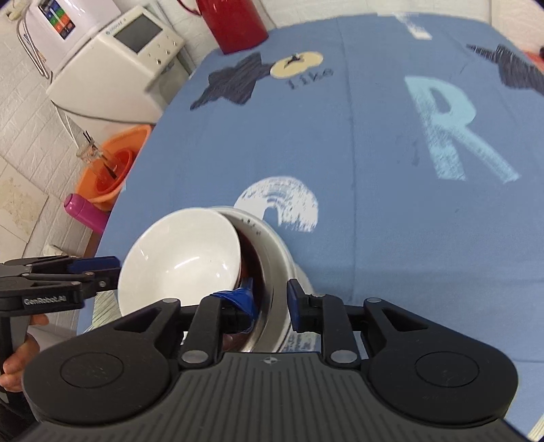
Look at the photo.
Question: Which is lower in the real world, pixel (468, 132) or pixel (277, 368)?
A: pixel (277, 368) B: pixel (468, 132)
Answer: B

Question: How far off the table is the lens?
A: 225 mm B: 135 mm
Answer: A

